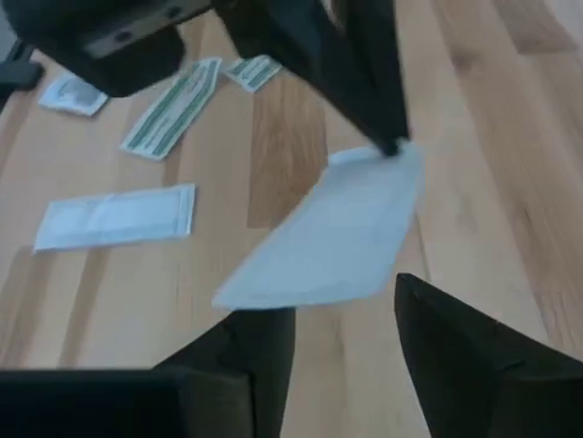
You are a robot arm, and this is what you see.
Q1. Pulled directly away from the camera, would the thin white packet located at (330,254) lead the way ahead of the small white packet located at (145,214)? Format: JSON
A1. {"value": "no"}

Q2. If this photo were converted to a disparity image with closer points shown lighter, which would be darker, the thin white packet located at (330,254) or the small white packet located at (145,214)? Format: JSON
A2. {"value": "the small white packet"}

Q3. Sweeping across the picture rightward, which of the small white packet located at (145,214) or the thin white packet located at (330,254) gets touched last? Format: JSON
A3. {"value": "the thin white packet"}

